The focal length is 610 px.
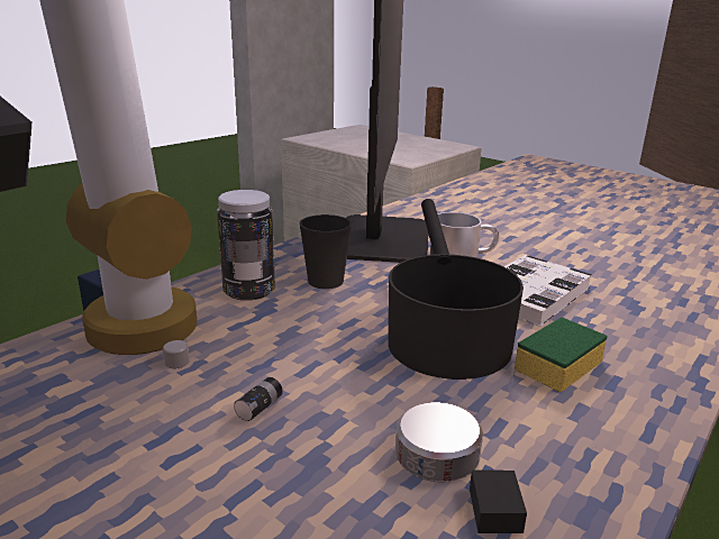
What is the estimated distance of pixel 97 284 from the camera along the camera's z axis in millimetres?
1923

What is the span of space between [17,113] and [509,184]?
144.2 cm

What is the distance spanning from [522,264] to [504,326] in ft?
1.002

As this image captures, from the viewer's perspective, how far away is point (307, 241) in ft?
3.049

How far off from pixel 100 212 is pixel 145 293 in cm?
11.4

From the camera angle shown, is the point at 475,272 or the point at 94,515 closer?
the point at 94,515

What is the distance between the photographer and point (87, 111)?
0.677 m

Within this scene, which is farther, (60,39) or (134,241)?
(134,241)

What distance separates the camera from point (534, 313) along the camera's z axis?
0.860m

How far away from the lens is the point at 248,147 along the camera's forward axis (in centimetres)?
280.9

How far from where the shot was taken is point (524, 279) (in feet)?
3.110

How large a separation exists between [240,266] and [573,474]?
0.526 meters

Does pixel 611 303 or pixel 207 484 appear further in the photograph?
pixel 611 303

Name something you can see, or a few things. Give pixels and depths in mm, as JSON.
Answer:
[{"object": "battery", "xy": [257, 399], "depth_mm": 656}, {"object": "sponge", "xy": [560, 354], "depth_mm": 713}, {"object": "monitor", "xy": [394, 229], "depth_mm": 1187}, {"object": "jar", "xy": [246, 244], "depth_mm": 877}]

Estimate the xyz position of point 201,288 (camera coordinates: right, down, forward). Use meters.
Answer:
(-0.239, 0.028, 0.955)

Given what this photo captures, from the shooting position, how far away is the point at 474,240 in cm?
102.7

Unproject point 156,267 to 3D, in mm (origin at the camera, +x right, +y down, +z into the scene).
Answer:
(-242, -2, 756)

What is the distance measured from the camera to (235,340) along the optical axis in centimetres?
81.1
